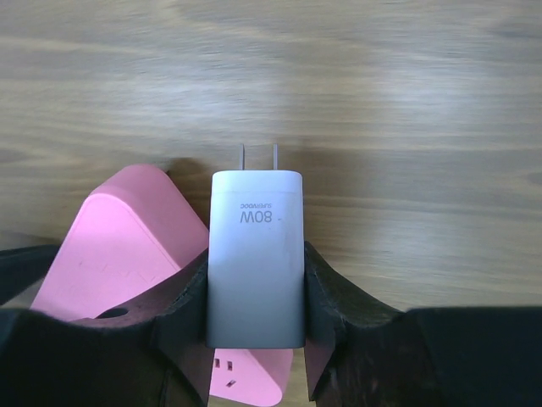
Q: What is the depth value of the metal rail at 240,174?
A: I don't see any metal rail in this image.
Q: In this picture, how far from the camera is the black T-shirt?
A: No black T-shirt in view, so I can't say.
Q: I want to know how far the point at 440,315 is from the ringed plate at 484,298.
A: I can't answer that: there isn't a ringed plate in the photo.
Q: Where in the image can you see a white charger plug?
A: 256,247
